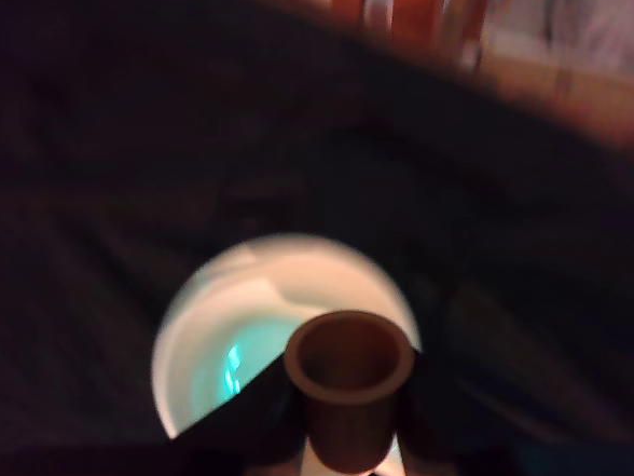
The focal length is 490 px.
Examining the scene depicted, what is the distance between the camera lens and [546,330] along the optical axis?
0.24m

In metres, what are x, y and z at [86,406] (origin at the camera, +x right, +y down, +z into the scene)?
(-0.098, 0.072, 0.210)

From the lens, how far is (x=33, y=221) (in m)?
0.24

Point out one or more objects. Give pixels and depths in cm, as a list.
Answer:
- copper-brown coffee capsule (348,367): 11.5 cm

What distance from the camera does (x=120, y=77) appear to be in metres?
0.28

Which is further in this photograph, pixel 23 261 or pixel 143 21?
pixel 143 21

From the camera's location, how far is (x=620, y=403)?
0.23 metres

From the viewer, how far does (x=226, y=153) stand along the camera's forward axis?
0.27m

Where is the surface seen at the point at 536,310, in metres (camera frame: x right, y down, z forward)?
(0.111, 0.037, 0.248)

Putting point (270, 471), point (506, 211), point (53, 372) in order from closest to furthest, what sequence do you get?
1. point (270, 471)
2. point (53, 372)
3. point (506, 211)

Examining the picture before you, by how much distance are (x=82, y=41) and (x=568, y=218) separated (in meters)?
0.30

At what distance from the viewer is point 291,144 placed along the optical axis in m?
0.28

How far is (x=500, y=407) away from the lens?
228mm

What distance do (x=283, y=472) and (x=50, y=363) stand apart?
161 millimetres

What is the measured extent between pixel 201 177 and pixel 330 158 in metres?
0.07

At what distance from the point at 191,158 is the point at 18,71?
0.11 m

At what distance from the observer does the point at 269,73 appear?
0.29m

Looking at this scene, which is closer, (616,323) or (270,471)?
(270,471)
